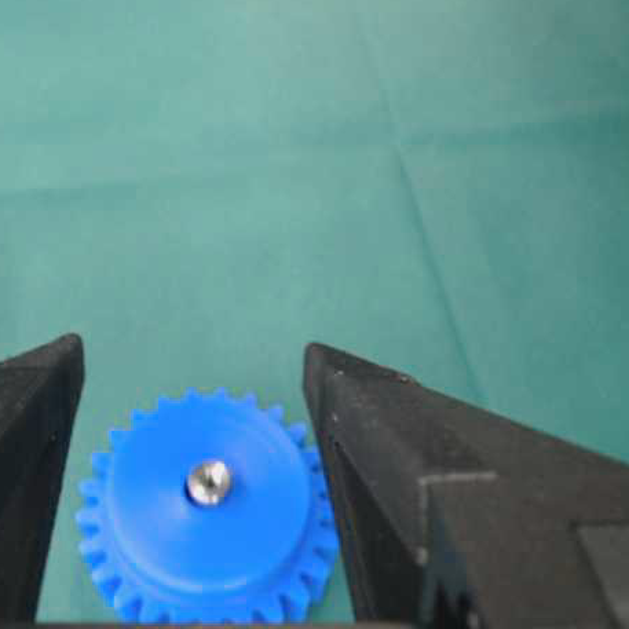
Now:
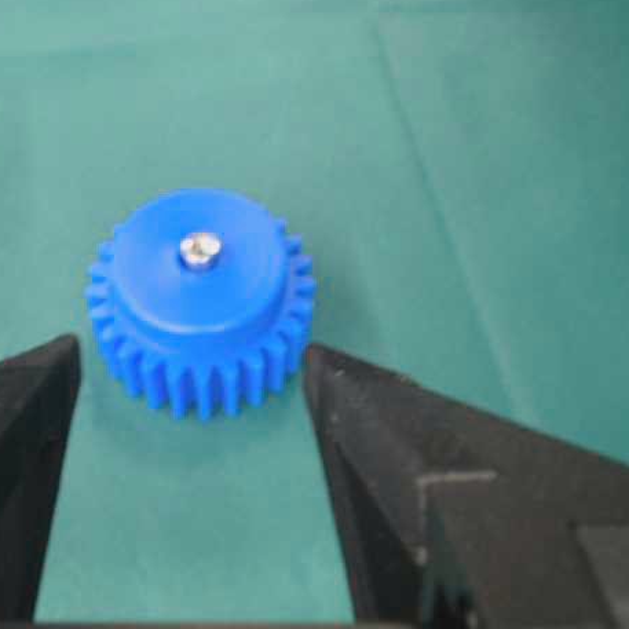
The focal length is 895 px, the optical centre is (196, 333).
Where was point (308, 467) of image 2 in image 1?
out of view
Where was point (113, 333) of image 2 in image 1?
[107, 574]
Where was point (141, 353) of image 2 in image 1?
[140, 599]
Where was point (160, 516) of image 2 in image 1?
out of view
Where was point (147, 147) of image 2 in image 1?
[147, 308]
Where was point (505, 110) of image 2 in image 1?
[549, 264]
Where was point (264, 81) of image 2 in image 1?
[278, 226]
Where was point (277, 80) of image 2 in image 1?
[291, 225]
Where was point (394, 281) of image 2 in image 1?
hidden
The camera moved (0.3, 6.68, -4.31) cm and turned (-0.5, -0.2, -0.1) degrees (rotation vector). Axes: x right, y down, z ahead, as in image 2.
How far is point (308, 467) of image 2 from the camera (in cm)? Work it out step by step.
Match in image 1: out of view, so can't triangulate
Estimated depth ≈ 30.4 cm
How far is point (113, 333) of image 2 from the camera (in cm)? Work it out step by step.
Match in image 1: (107, 574)
Lens distortion: small
With the camera's turn undone = (107, 574) rotated by (0.5, 0.2, 0.1) degrees = (110, 565)
Parallax in y = 565 - 333 = 232 px
Pixels from centre = 565 - 333 = 232 px
Depth = (focal length * move down - pixels from centre * move ahead) / parallax = (895 * 6.68 - 232 * (-4.31)) / 232 = (5978.6 - (-999.92)) / 232 = 6978.52 / 232 = 30.1 cm
